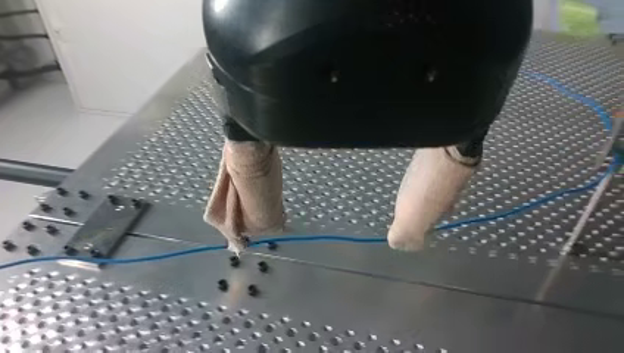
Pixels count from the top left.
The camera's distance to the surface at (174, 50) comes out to 5.5 feet.
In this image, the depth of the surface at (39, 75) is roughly 7.3 feet.
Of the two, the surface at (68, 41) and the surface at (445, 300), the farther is the surface at (68, 41).
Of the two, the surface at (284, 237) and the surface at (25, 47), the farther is the surface at (25, 47).
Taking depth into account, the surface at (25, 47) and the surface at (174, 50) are 3.7 feet apart.
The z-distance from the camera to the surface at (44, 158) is 5.6 feet.
